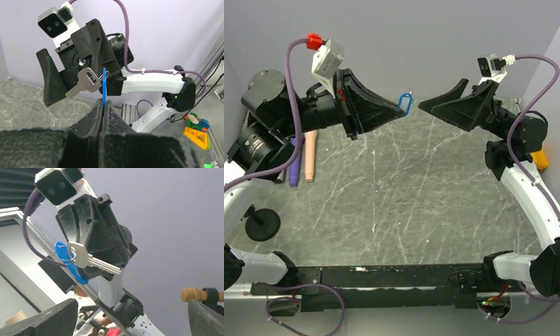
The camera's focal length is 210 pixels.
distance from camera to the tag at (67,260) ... 18.6cm
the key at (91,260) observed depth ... 20.5cm
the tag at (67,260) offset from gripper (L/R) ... 6.0cm to the left
